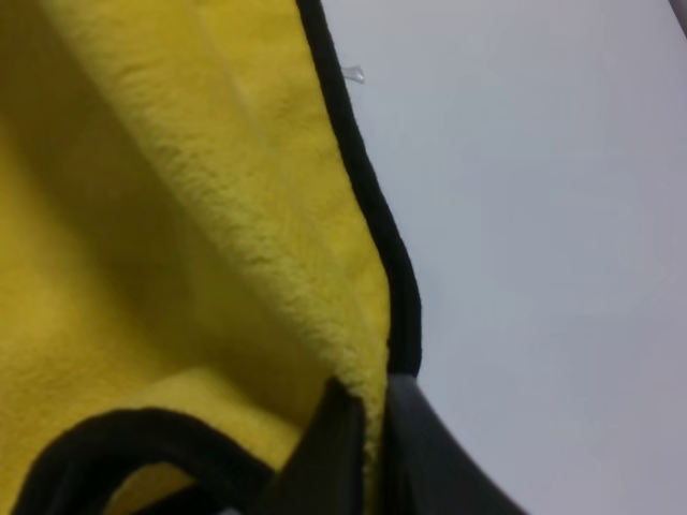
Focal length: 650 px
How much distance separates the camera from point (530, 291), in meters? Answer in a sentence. That's 0.229 m.
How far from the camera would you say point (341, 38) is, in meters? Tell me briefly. Looks like 0.216 m.
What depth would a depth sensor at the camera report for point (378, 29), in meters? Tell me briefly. 0.223 m, roughly.
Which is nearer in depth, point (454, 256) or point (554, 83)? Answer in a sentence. Point (454, 256) sits closer.
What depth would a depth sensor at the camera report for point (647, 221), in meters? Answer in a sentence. I'd estimate 0.259 m.
